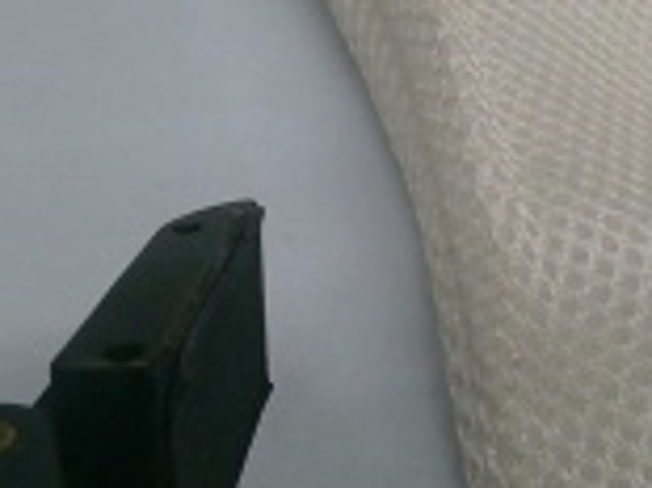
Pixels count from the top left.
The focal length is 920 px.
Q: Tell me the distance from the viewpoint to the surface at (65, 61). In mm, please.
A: 178 mm
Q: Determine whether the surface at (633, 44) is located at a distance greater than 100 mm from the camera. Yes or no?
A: yes
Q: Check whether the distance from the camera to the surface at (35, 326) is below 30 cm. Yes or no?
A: yes
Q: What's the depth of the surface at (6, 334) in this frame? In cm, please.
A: 14.5 cm
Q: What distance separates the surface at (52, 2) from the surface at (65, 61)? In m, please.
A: 0.017 m
